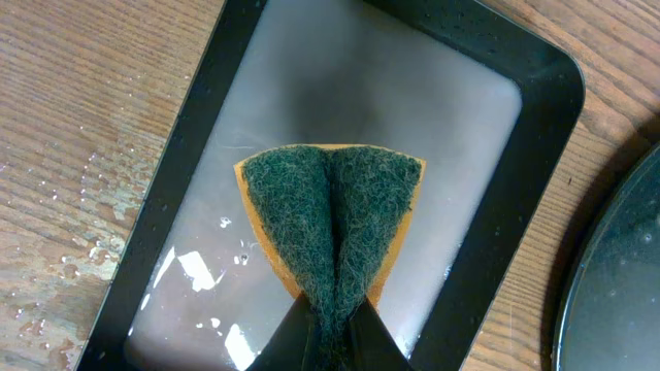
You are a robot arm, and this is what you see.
Where along the depth axis is the sponge, counting from the camera?
A: 65 millimetres B: 97 millimetres C: 44 millimetres
B: 97 millimetres
For a two-finger grasp, how wide is the sponge?
A: 82 millimetres B: 45 millimetres
B: 45 millimetres
For the log: distance between the small dark rectangular tray at (459,22) and the sponge at (328,194)?
A: 74 millimetres B: 147 millimetres
B: 147 millimetres
